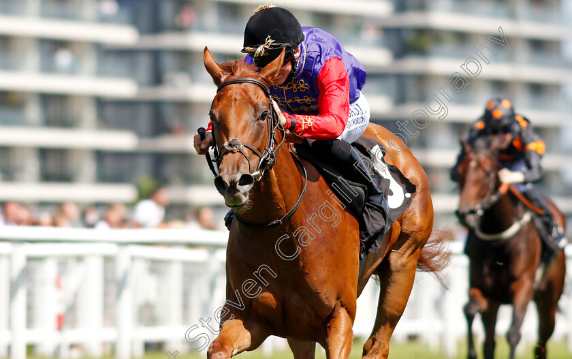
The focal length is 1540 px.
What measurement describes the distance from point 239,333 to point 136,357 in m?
6.56

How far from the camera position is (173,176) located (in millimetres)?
76312

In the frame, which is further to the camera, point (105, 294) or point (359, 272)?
point (105, 294)

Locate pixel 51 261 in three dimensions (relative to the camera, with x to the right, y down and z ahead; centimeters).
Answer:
(-193, 68, 1270)

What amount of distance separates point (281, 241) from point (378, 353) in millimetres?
2054

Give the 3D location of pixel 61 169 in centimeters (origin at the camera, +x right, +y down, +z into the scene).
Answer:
(-1063, -48, 7312)

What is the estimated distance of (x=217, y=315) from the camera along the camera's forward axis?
44.5 ft

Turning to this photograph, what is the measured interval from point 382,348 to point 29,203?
62798mm

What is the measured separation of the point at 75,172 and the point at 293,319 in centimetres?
6748

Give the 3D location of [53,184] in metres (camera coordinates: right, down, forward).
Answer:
(-10.78, 0.25, 71.56)

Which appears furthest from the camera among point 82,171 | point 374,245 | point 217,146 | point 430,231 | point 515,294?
point 82,171

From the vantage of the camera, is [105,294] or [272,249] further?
[105,294]

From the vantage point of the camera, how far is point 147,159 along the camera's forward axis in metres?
78.1

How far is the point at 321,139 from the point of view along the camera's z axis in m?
7.37

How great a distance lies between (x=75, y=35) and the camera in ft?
241

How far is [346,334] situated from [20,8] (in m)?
66.0

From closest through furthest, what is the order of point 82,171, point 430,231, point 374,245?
point 374,245, point 430,231, point 82,171

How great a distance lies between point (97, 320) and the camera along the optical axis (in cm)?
1315

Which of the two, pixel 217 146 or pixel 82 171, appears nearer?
pixel 217 146

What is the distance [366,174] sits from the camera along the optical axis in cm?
804

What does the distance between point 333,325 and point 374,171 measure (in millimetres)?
1840

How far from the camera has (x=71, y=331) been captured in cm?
1284

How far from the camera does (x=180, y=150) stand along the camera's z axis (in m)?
75.4
